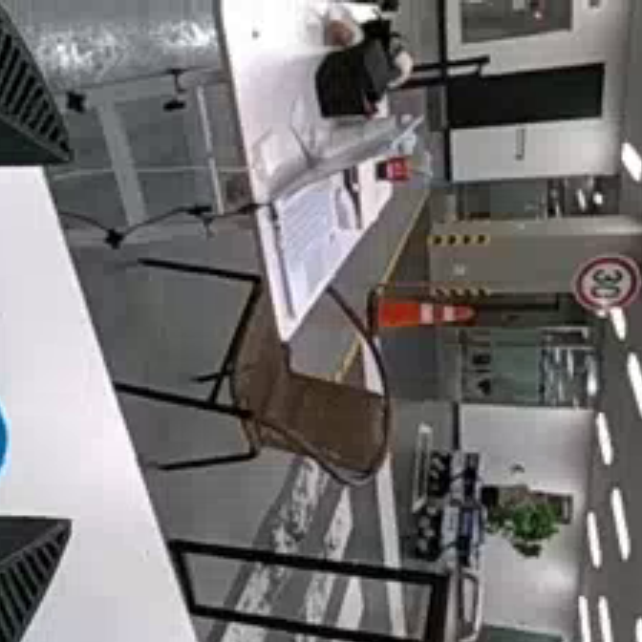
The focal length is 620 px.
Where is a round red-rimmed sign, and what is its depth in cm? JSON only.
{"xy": [609, 282], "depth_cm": 465.5}
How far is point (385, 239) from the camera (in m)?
6.058
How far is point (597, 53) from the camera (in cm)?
848.9
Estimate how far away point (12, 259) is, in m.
0.461
